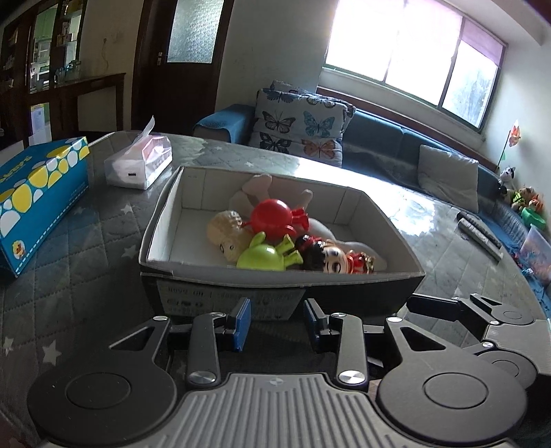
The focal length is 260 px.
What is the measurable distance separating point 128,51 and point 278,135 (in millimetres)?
1656

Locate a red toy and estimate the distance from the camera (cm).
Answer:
(273,215), 27.2 cm

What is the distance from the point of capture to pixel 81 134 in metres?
1.91

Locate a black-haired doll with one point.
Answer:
(332, 258)

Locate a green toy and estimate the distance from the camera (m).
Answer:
(263, 254), 0.236 m

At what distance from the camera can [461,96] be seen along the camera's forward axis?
1.97 meters

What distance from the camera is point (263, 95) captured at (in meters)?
1.48

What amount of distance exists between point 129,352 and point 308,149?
157.1cm

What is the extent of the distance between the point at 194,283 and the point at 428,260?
0.38 m

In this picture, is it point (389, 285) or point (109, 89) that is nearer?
point (389, 285)

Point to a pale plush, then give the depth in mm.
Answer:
[254, 185], 332 mm

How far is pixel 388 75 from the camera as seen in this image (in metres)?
2.06

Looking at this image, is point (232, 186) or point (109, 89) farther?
point (109, 89)

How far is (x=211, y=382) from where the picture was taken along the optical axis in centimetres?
6.0

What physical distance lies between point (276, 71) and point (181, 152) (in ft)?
5.08

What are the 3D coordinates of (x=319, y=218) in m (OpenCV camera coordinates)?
(0.064, -0.036, 0.392)

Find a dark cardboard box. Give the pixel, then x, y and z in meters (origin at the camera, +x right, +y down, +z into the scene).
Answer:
(276, 296), at (-0.001, 0.043, 0.199)

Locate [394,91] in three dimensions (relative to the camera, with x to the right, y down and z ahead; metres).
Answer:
(1.152, -1.479, 2.025)

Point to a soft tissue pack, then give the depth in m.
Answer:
[137, 161], 0.339 m

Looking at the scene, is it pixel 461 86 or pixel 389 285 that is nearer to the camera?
pixel 389 285

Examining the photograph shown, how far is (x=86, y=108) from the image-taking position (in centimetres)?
174.9

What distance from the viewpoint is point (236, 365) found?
0.20 m

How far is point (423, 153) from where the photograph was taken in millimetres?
1661
